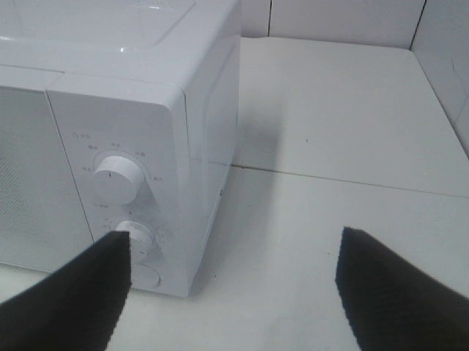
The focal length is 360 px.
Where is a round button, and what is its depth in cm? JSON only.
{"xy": [118, 178], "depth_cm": 28.0}
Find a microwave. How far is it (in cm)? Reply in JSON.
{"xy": [119, 88], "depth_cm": 26.8}
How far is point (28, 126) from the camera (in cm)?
28.6
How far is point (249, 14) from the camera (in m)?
1.005
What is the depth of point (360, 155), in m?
0.622
